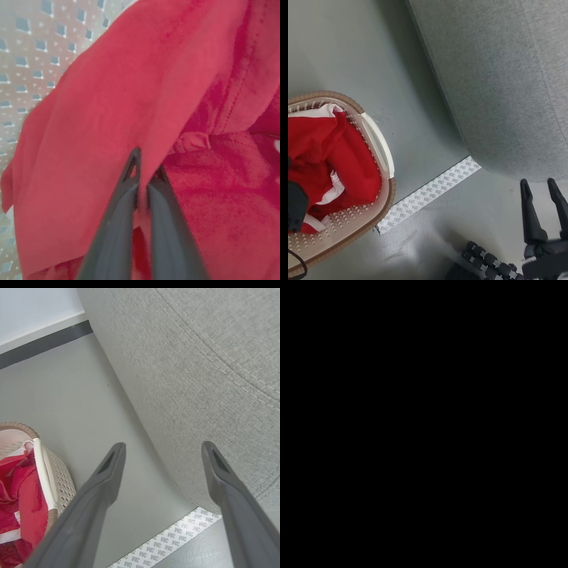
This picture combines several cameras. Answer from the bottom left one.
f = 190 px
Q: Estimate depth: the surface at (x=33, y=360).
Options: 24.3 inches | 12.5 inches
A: 24.3 inches
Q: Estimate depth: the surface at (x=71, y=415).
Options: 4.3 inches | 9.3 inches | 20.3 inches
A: 20.3 inches
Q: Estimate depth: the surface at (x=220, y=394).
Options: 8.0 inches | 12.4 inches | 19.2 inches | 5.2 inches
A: 5.2 inches
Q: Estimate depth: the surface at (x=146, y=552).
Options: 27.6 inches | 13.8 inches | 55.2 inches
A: 13.8 inches
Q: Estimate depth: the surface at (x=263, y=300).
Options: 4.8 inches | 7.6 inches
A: 4.8 inches
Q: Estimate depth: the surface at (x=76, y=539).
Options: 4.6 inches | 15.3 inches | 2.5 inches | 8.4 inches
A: 2.5 inches
